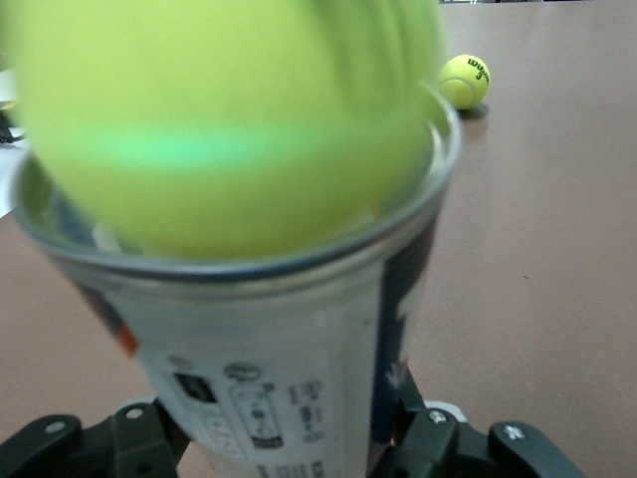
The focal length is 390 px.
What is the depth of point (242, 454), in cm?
10.2
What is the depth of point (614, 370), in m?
0.249
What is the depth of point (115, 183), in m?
0.107
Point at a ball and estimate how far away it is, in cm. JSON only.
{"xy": [463, 77], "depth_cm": 49.4}
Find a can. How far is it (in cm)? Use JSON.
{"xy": [273, 358], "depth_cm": 8.3}
